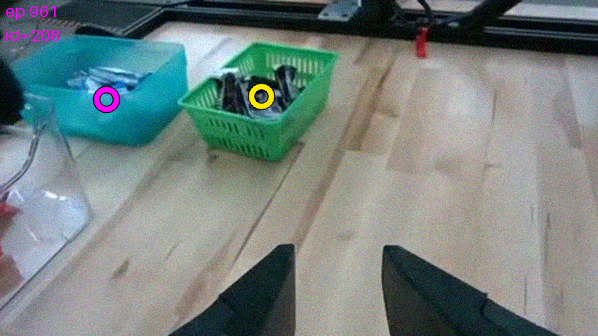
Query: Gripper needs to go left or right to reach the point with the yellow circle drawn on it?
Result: left
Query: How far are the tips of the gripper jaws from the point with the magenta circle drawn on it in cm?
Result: roughly 38.1 cm
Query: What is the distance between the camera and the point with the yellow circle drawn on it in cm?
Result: roughly 43.8 cm
